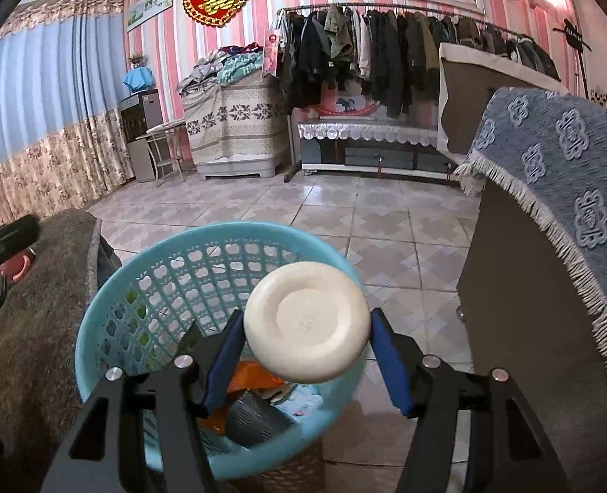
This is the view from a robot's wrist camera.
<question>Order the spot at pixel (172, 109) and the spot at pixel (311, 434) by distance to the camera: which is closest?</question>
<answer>The spot at pixel (311, 434)</answer>
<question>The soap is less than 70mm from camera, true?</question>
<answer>Nope</answer>
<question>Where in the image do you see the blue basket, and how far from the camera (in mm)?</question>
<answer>(113, 305), 197mm</answer>
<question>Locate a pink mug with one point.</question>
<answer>No pink mug visible</answer>
